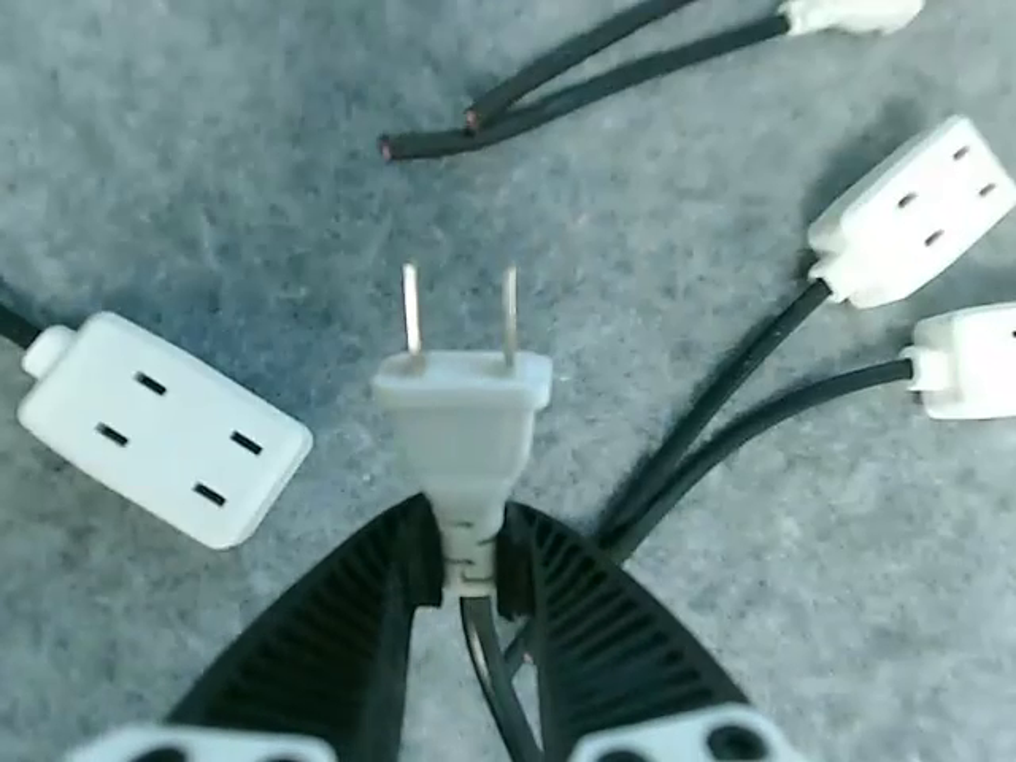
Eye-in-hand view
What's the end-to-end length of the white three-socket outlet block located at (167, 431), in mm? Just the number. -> 57
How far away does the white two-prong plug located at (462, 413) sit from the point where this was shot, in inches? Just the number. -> 4.2
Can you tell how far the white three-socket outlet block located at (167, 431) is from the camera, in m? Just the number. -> 0.144
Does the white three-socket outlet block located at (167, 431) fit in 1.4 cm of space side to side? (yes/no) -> no
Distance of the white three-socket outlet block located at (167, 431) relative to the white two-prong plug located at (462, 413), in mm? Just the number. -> 74
